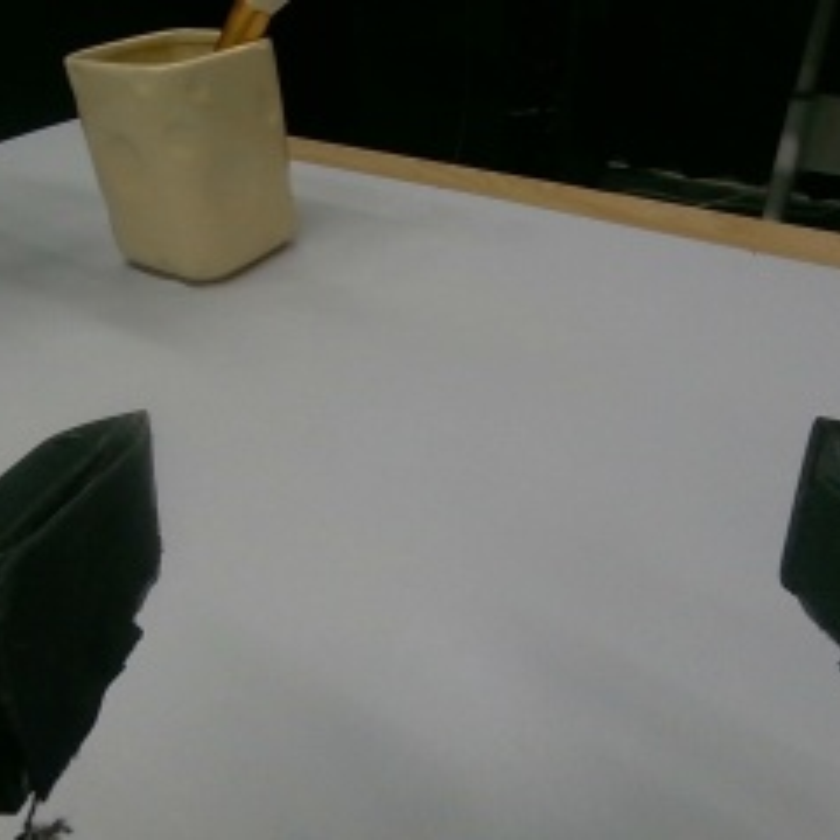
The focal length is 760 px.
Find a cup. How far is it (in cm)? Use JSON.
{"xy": [176, 99], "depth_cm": 35.0}
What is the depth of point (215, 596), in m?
0.238
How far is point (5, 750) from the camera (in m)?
0.066
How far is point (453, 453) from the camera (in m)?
0.287
